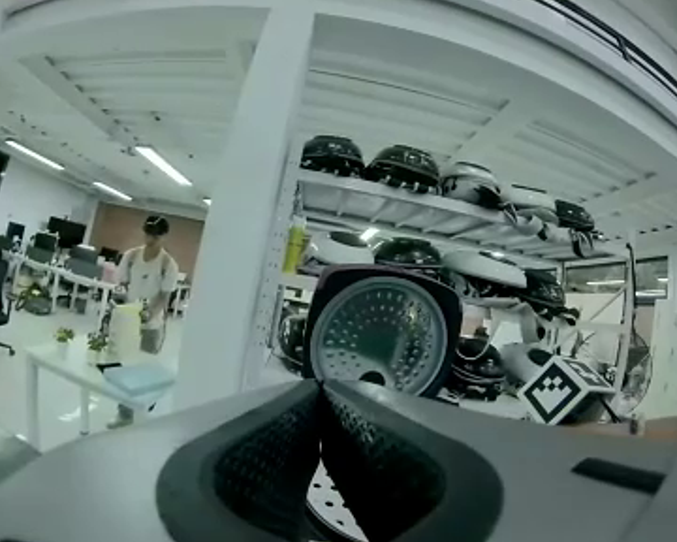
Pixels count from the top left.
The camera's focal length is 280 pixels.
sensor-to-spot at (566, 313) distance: 1.17 metres
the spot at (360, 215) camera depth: 1.69 metres
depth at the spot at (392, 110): 2.12 metres
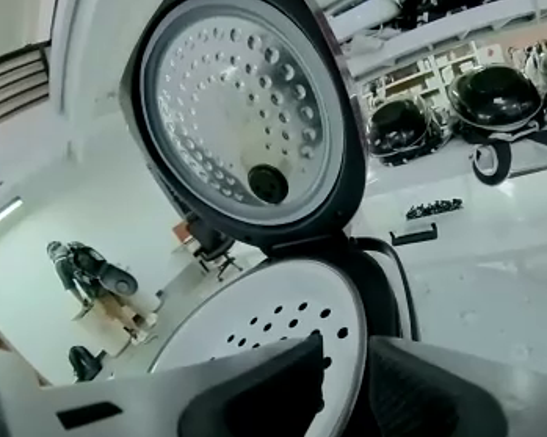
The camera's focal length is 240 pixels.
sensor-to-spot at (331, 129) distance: 0.18 metres
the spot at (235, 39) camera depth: 0.17 metres
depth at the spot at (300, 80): 0.17 metres
